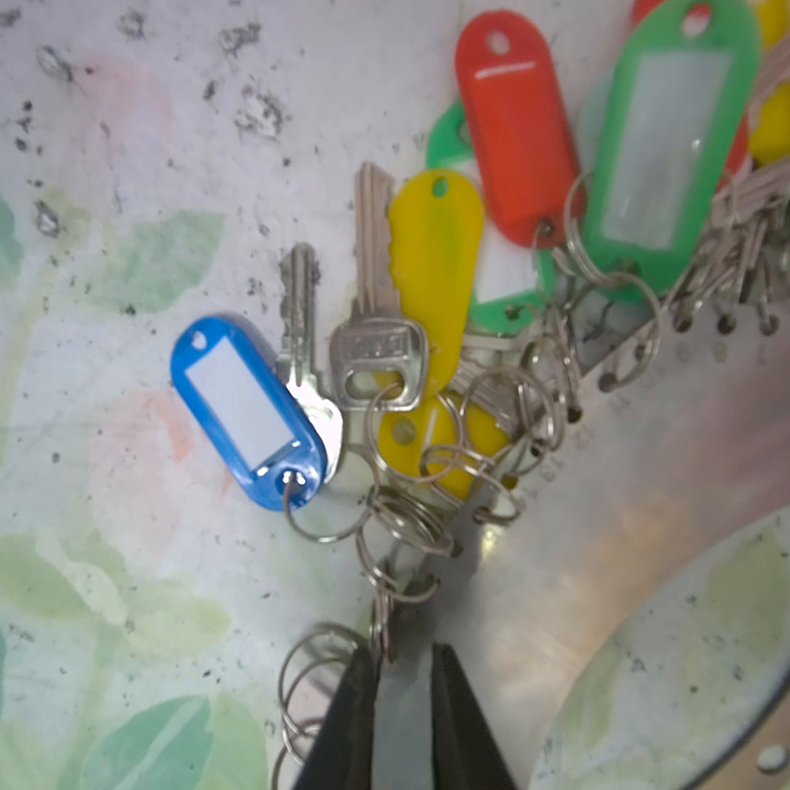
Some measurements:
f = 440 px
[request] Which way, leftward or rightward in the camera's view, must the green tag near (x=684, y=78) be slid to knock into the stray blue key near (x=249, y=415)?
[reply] leftward
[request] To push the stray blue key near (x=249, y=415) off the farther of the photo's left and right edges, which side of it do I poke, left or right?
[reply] left
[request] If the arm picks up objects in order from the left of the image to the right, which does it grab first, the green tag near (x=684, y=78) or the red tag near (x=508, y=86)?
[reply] the red tag
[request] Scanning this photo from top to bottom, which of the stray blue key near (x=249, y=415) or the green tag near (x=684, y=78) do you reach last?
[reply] the stray blue key
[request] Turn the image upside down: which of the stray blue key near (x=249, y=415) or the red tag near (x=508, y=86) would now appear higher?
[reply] the stray blue key
